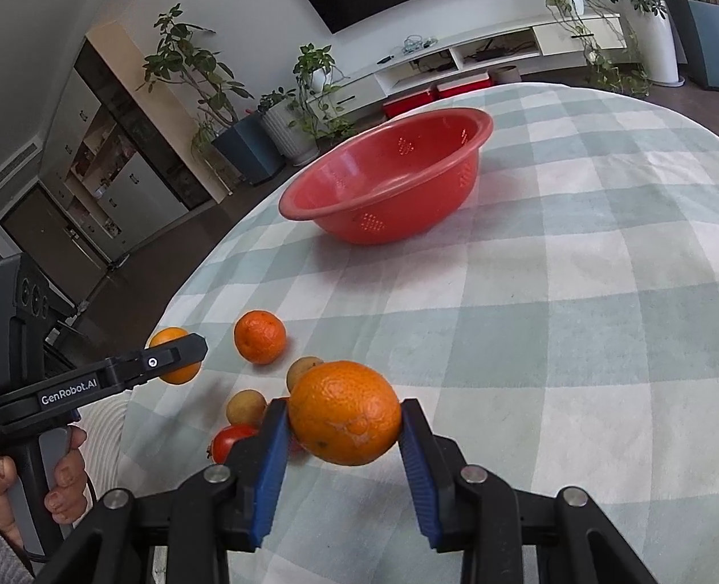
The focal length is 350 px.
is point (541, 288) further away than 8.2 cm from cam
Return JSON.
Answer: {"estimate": true}
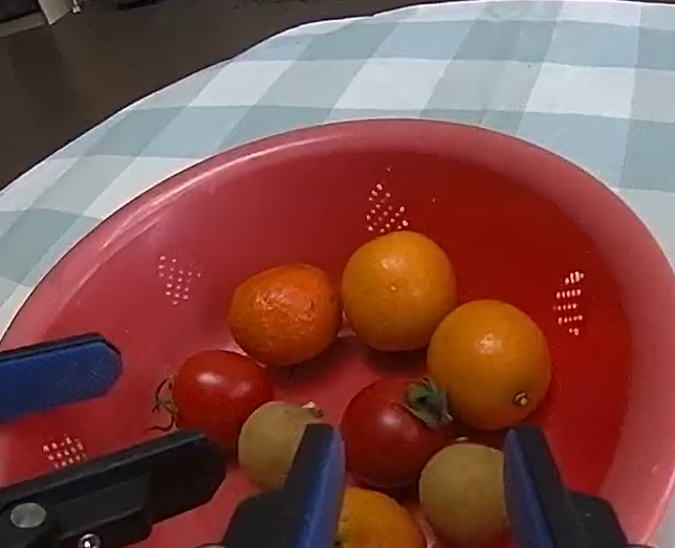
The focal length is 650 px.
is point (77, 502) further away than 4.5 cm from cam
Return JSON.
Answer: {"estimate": true}
